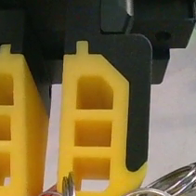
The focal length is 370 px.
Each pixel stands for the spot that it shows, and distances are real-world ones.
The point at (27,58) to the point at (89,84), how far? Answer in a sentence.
Going straight from the point at (27,58) to the point at (89,84) covers 2 centimeters.
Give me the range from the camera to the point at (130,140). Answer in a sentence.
The camera's distance to the point at (130,140) comes out to 11 centimeters.
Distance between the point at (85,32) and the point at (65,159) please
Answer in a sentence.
Measured point to point, the point at (85,32) and the point at (65,159) are 4 centimeters apart.
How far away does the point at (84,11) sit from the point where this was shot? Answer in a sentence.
As far as I can tell, the point at (84,11) is 11 centimeters from the camera.
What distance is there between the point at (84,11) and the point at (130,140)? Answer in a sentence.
The direct distance between the point at (84,11) and the point at (130,140) works out to 4 centimeters.
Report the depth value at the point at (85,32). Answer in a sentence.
The range from the camera to the point at (85,32) is 11 centimeters.
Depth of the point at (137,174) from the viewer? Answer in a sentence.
The camera's distance to the point at (137,174) comes out to 11 centimeters.
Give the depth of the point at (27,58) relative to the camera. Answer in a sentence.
The point at (27,58) is at a depth of 12 centimeters.
